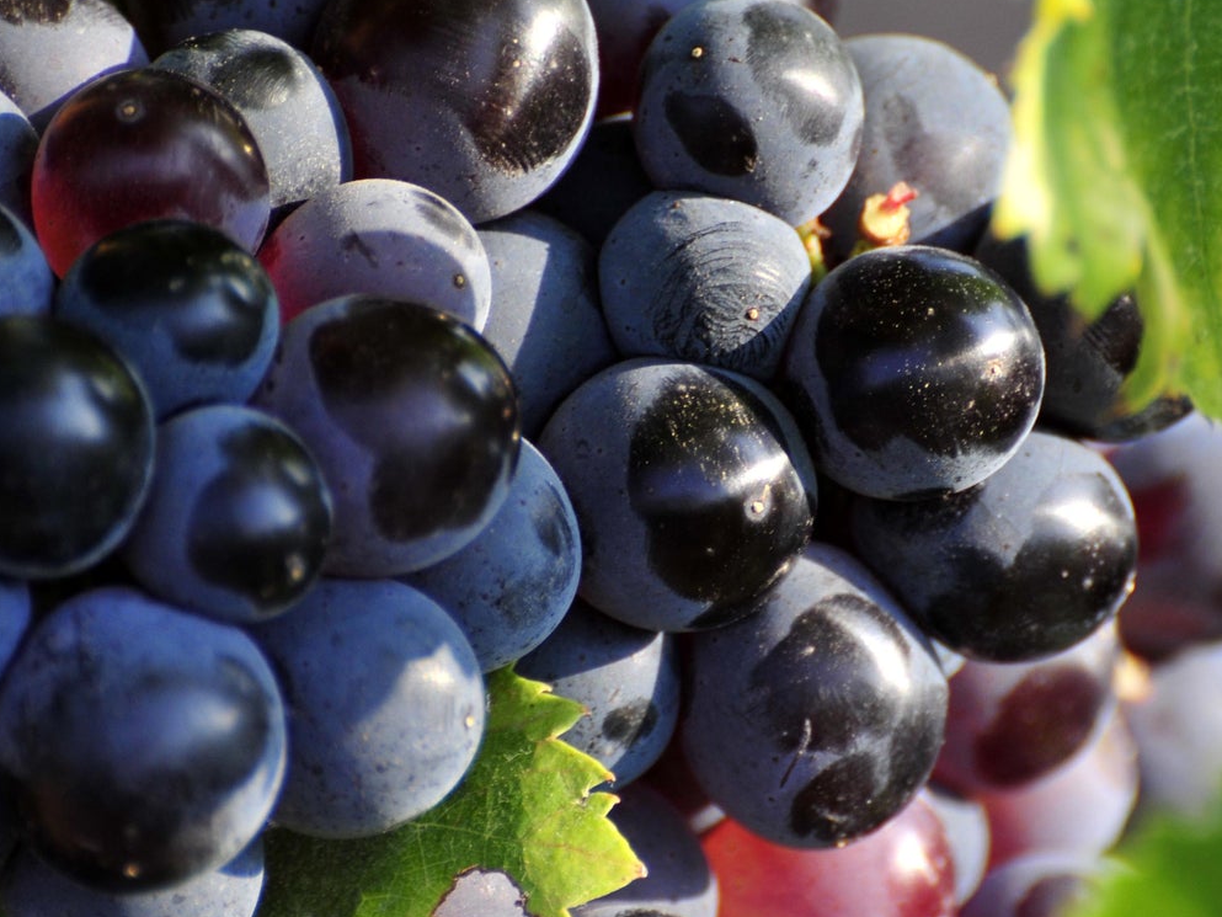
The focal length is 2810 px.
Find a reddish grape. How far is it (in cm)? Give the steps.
Position in the image: (147, 164)
Endpoints: (33, 175), (260, 154)
Size in the image = √((260 - 33)² + (175 - 154)²) = 228 px
True size ≈ 1.2 cm
Depth = focal length · true size / size in the image = 2810 · 1.2 / 228 = 14.8 cm
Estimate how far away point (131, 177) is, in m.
0.146
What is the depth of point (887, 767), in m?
0.167
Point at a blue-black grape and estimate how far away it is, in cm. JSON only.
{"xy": [464, 65], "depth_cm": 15.9}
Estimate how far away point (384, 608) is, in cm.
14.7
